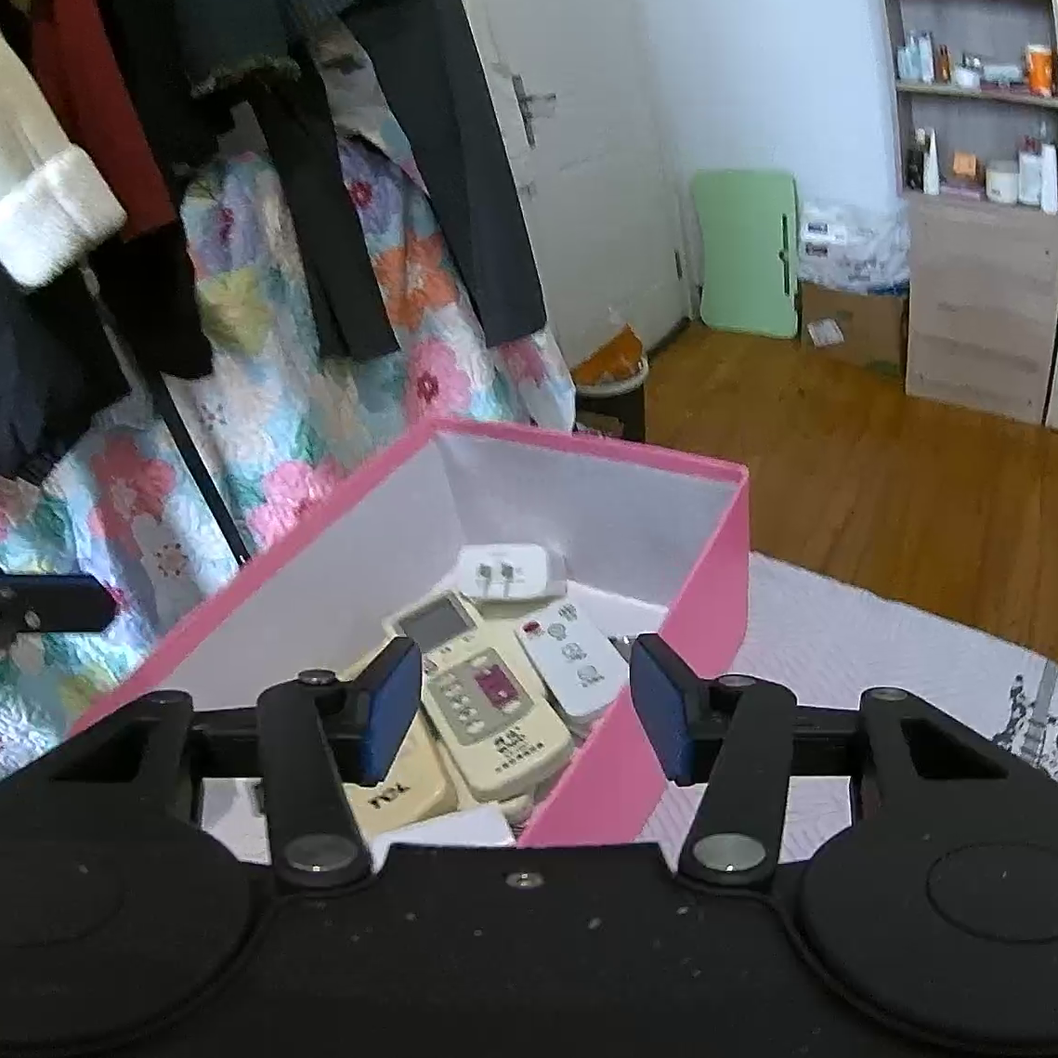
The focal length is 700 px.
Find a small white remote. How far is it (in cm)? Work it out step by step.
Location: (569, 651)
Edge pixels: (544, 679), (608, 641)
Apparent span = sqrt((608 - 544)^2 + (679 - 641)^2) = 74 px
Actual span ≈ 4.0 cm
Depth = focal length * actual span / apparent span = 700 * 4.0 / 74 = 37.8 cm
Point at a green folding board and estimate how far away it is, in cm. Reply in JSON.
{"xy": [745, 211], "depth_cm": 215.3}
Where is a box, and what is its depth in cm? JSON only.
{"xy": [858, 329], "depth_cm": 194.5}
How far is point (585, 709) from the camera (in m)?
0.32
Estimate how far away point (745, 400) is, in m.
2.00
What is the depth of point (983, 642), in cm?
32.6
